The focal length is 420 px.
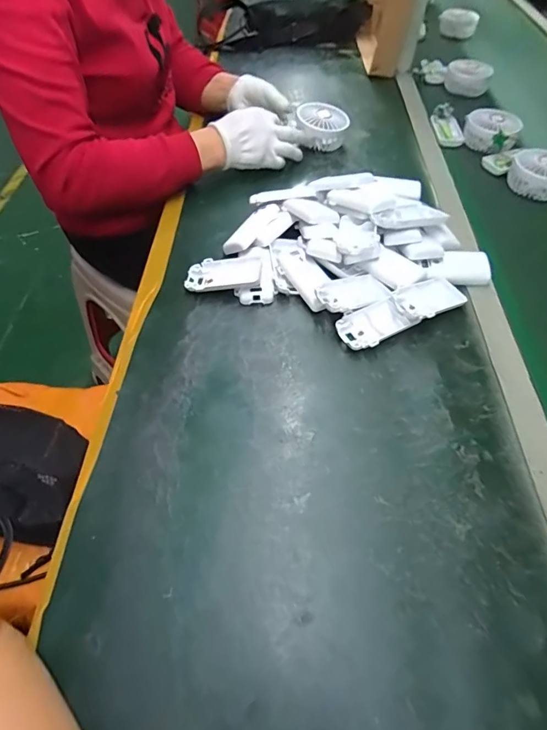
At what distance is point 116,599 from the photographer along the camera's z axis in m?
0.326

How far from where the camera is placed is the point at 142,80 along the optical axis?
608mm

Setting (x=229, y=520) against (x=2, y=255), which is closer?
(x=229, y=520)

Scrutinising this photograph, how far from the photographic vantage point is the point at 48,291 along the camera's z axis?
141.9 centimetres

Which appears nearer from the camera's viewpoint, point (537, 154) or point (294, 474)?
point (294, 474)

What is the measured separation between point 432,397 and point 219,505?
0.765 ft

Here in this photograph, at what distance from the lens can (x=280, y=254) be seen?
0.529 m

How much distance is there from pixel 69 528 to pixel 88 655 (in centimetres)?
9.7

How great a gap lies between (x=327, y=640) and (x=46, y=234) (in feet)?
5.501

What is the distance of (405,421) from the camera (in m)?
0.413

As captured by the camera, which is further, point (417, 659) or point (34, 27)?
point (34, 27)

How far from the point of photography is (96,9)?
52.9cm

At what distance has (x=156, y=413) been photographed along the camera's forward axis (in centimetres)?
41.9

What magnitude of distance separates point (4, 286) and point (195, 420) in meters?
1.352

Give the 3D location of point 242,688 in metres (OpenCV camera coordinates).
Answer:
(-0.022, 0.224, 0.291)

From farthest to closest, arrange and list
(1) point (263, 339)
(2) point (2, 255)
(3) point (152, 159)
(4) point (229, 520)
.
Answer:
(2) point (2, 255) → (3) point (152, 159) → (1) point (263, 339) → (4) point (229, 520)

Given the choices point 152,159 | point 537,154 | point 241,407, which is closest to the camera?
point 241,407

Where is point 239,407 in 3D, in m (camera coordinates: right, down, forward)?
(-0.034, 0.043, 0.425)

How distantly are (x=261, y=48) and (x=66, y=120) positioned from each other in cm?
64.5

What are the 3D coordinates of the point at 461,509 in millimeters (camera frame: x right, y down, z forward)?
(161, 124, 360)

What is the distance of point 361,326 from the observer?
1.570 ft

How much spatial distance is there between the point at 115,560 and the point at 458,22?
1.343m

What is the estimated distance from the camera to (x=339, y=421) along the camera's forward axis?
415mm
